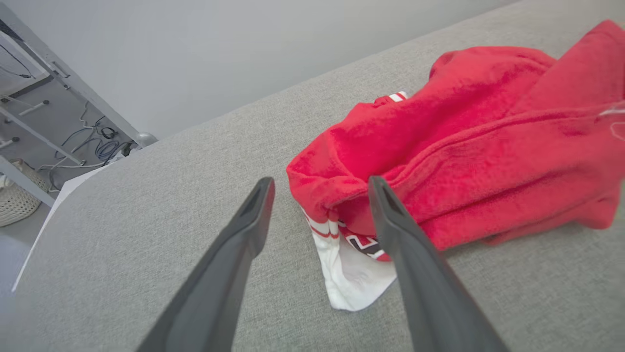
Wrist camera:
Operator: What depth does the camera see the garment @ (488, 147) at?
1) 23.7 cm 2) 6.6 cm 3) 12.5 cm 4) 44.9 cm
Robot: 3) 12.5 cm
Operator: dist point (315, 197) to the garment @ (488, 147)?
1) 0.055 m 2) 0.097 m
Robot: 2) 0.097 m
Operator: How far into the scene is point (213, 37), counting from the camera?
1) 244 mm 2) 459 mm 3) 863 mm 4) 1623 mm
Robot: 2) 459 mm
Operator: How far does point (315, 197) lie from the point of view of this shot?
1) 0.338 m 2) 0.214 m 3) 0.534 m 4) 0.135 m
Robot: 4) 0.135 m
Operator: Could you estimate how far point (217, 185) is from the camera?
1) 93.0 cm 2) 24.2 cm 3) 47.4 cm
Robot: 2) 24.2 cm
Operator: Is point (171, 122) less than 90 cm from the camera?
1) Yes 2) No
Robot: 1) Yes
